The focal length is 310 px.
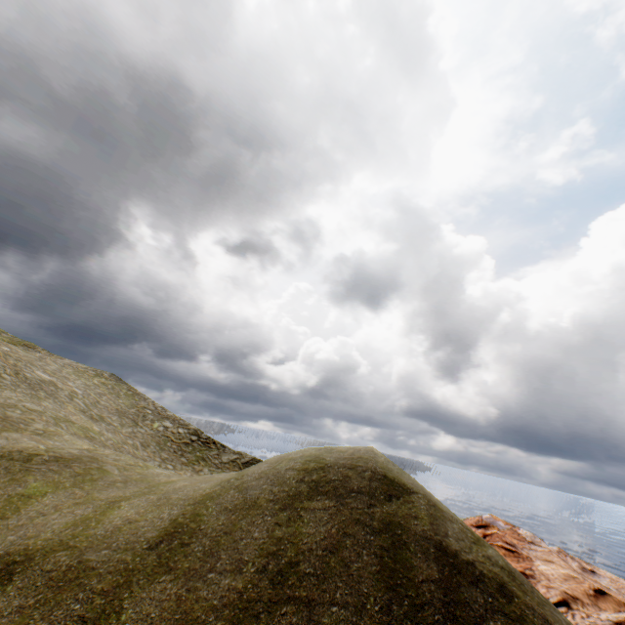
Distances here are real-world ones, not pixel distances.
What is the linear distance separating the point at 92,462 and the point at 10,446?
129 inches

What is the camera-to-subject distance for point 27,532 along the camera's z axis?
29.2 ft

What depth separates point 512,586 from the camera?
27.7 feet

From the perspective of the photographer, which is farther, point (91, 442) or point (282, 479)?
point (91, 442)

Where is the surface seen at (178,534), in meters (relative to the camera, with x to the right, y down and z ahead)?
(-3.75, 6.20, 8.72)

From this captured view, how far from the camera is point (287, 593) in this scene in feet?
23.5

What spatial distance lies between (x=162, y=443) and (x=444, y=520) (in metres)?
29.7

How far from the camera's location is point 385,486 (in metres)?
10.8

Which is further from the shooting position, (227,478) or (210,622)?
(227,478)

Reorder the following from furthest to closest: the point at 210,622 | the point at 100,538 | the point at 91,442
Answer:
the point at 91,442 → the point at 100,538 → the point at 210,622

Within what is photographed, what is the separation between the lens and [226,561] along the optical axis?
26.0 feet

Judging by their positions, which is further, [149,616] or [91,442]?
[91,442]

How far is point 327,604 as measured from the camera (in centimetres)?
698

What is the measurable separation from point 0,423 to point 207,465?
19.8m

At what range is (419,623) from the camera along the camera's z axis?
22.4 ft

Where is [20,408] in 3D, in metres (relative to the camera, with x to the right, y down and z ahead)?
(-17.02, 5.62, 18.25)

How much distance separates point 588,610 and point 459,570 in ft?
37.5

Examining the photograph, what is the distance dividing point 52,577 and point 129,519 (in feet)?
7.12

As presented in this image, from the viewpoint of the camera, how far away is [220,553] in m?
8.13

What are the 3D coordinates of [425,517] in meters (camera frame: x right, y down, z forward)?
(3.52, 6.39, 9.77)

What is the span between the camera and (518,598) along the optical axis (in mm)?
8141

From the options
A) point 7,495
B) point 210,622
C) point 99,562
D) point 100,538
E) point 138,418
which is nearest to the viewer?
point 210,622

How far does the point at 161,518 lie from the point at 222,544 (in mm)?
2450
